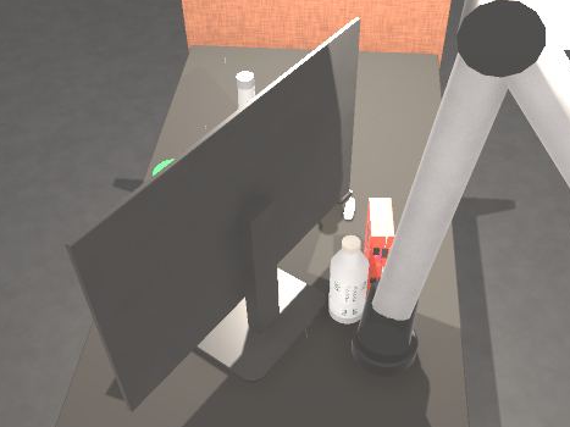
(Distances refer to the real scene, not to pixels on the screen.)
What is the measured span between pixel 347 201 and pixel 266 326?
340mm

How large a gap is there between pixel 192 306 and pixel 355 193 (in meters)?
0.54

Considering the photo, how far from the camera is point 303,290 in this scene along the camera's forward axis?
1215mm

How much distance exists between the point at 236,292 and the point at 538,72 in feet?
1.88

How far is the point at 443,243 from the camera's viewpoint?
1303 mm

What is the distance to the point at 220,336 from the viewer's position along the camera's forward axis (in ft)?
3.77

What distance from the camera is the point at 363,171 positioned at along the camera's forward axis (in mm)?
1453

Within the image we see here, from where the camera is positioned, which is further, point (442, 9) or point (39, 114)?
point (39, 114)

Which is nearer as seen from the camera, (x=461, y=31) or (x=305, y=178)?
(x=461, y=31)

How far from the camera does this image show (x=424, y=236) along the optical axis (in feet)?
2.90

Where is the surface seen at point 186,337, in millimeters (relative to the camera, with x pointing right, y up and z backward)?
(-146, -182, -1001)

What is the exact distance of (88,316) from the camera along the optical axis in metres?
1.99

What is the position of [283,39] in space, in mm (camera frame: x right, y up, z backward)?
(-3, 445, -1780)

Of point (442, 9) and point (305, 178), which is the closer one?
point (305, 178)

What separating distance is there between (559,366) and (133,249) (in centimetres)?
142.9

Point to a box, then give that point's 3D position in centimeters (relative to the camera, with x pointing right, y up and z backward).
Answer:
[377, 237], at (14.8, -3.8, -109.6)

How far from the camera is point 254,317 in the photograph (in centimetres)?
112.7

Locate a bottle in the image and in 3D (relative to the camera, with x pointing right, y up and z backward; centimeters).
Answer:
(348, 282), at (10.2, -11.1, -109.6)

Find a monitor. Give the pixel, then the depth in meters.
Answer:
[225,232], 0.968 meters

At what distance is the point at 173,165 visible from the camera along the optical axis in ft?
2.65
